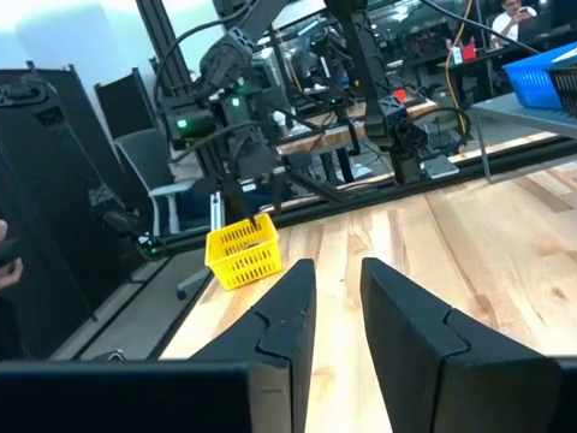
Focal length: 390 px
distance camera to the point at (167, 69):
0.709 m
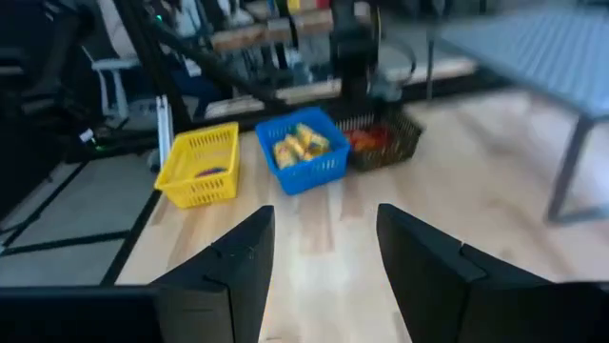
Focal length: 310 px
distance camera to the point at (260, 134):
0.505 m
